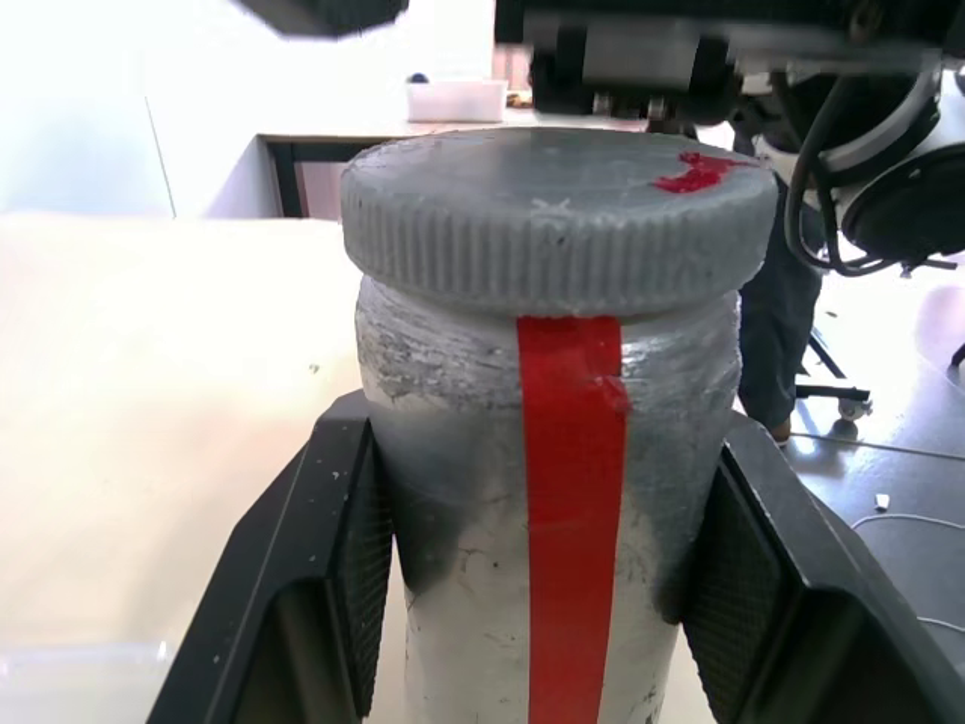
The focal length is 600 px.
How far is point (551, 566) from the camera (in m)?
0.066
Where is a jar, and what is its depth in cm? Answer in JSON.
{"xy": [549, 498], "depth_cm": 6.2}
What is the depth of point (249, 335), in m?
0.412
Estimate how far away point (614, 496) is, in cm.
6.2
